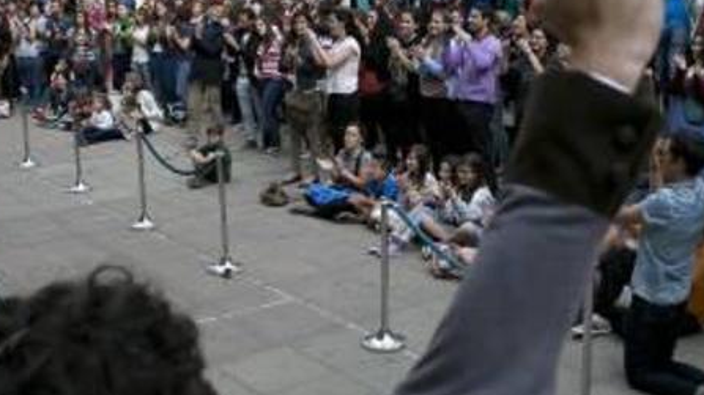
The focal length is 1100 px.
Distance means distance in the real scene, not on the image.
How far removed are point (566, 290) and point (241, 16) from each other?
13755 mm

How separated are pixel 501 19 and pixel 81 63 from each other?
27.9 feet

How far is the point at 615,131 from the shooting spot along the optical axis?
104cm

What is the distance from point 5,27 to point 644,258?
14960mm

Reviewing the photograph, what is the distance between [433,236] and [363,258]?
61 cm

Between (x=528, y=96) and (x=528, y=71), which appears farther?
(x=528, y=71)

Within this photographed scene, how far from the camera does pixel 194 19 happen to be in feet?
50.5

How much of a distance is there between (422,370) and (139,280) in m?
0.39

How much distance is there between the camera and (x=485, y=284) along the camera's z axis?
1051 mm

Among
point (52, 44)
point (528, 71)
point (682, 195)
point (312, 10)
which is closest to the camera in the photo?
point (682, 195)

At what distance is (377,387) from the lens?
21.3 feet

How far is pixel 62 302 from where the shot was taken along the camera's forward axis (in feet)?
3.91

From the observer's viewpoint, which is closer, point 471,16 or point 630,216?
point 630,216

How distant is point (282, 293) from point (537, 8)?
24.0ft

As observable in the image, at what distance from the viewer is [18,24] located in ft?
61.2

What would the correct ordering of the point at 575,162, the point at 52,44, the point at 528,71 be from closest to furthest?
the point at 575,162, the point at 528,71, the point at 52,44

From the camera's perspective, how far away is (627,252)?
285 inches

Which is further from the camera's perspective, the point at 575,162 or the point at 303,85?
the point at 303,85

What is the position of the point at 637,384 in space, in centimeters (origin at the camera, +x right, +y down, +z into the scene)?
(159, 105, 638)

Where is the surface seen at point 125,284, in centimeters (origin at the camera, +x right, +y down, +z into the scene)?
(-26, 10, 126)

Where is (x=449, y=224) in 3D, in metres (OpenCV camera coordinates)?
(0.84, 0.23, 9.61)

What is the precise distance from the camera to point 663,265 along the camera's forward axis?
6.01 m

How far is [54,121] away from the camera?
16.9m
